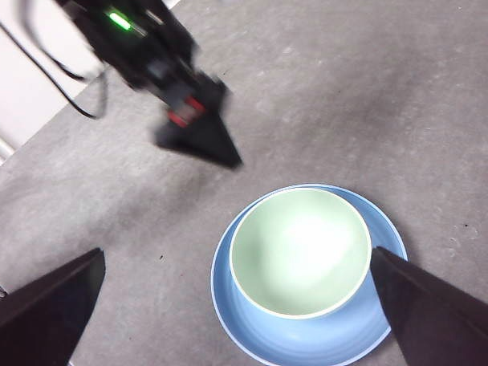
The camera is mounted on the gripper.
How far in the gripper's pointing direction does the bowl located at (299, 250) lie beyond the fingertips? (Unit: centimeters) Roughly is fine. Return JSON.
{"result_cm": 24}

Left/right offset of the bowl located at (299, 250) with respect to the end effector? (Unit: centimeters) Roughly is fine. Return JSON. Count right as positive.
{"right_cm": 7}

